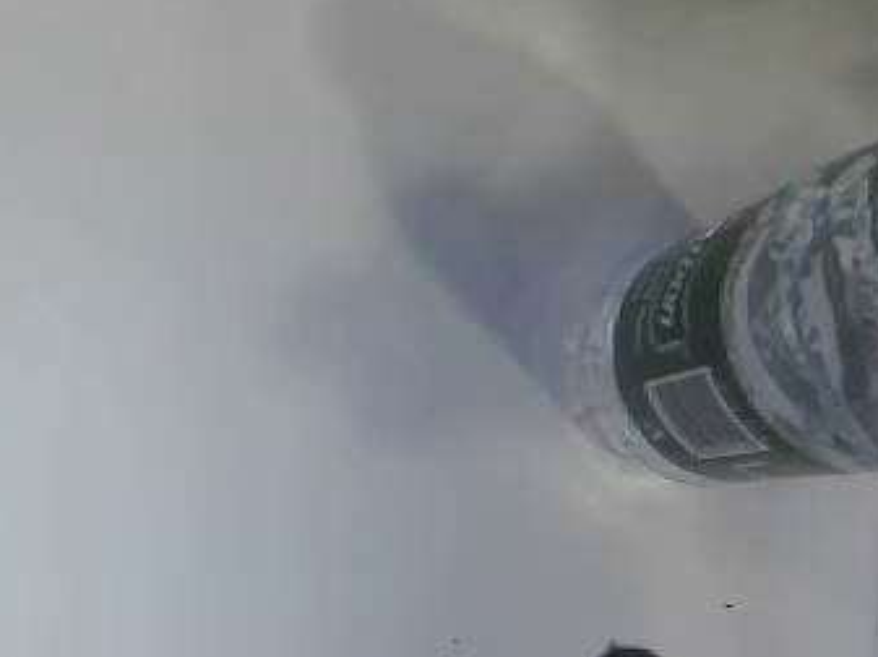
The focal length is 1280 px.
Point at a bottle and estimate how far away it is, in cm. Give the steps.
Position in the image: (842, 332)
Edge pixels: (826, 166), (843, 473)
Span in pixels = √((843 - 826)² + (473 - 166)²) = 307 px
Physical span ≈ 5.7 cm
Depth = focal length × physical span / span in pixels = 1280 × 5.7 / 307 = 23.8 cm
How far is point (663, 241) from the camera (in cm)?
33.4
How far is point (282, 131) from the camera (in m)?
0.322
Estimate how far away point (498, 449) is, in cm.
32.2
